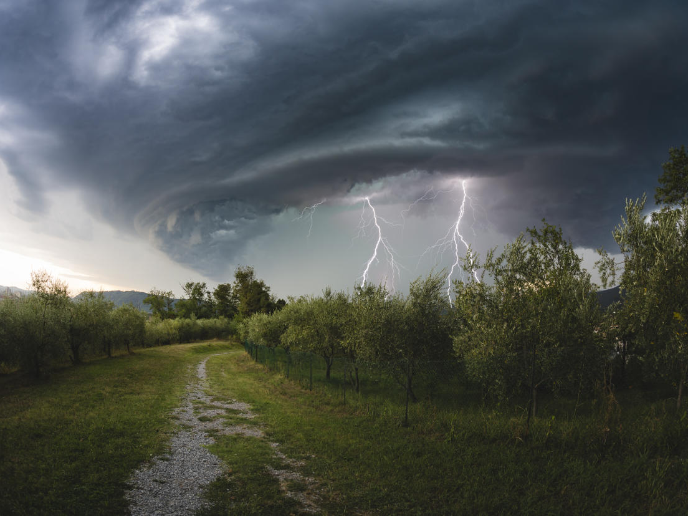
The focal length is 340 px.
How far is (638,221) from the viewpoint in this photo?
581 inches

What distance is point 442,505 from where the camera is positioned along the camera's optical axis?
7.23 m

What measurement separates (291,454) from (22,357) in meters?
23.9

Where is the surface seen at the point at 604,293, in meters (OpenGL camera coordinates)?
(14.56, -2.04, -19.07)

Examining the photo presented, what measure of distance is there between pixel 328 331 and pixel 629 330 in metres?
17.2

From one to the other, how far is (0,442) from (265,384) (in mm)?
16040

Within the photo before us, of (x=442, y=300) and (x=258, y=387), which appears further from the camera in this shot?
(x=258, y=387)

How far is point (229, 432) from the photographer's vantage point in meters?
13.3

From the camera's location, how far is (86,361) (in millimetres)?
35248

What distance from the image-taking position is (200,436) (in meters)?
12.7

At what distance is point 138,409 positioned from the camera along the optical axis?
16272mm

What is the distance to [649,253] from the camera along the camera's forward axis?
13.9 metres

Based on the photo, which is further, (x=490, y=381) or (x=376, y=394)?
(x=376, y=394)

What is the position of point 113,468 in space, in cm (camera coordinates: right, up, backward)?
(-617, -565, -902)

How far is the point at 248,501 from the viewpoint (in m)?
7.50

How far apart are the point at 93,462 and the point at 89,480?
58.4 inches

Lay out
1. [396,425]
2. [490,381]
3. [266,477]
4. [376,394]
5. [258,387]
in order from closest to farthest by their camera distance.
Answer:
1. [266,477]
2. [396,425]
3. [490,381]
4. [376,394]
5. [258,387]

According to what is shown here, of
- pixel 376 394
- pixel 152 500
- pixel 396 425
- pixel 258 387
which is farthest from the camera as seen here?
pixel 258 387

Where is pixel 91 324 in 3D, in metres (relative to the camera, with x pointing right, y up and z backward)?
(-25.85, -6.85, -34.54)

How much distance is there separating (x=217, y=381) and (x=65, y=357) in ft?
53.3

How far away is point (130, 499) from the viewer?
24.6 ft

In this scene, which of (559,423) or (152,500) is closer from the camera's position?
(152,500)

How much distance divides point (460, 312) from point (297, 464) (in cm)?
1082
